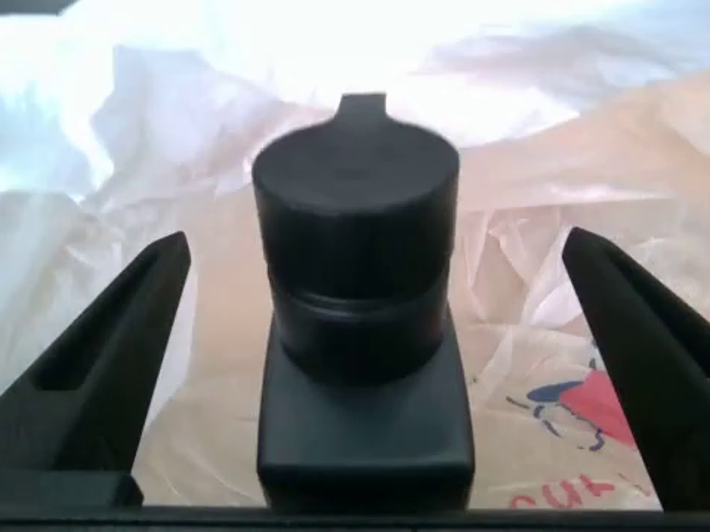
<question>Tell me: the spot at pixel <354, 39> or the spot at pixel <607, 420>, which is nearer the camera? Reply in plain English.</question>
<answer>It's the spot at pixel <354, 39>.</answer>
<question>depth check: the spot at pixel <616, 424> beyond the spot at pixel <64, 117>? Yes or no?</question>
<answer>Yes.</answer>
<question>i need the depth for the shopping bag at <6, 176>
Measure in mm. Reply in plain English.</question>
<answer>Around 86 mm.</answer>
<question>Let me know the depth of the spot at pixel <129, 216>. Measure in mm. Reply in plain English.</question>
<answer>It's about 109 mm away.</answer>
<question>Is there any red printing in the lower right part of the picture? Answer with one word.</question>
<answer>Yes</answer>
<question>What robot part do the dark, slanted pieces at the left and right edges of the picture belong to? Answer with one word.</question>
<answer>Gripper</answer>
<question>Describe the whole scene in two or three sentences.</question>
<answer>A black object with a rounded, cap-like top and a boxy lower part is in the center, between two black gripper fingers. Behind it is a crinkled, translucent whitish plastic sheet or bag over a tan surface. Some red and blue printing shows at the lower right.</answer>
